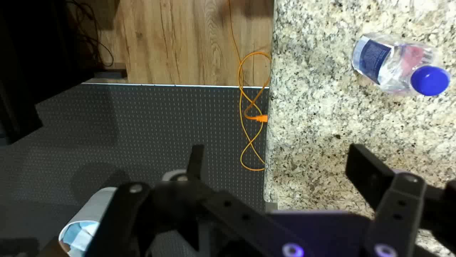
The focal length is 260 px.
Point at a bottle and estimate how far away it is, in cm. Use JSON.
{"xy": [398, 61], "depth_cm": 30.9}
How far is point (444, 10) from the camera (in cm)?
39.8
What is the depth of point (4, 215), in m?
2.047
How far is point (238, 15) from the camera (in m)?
1.247
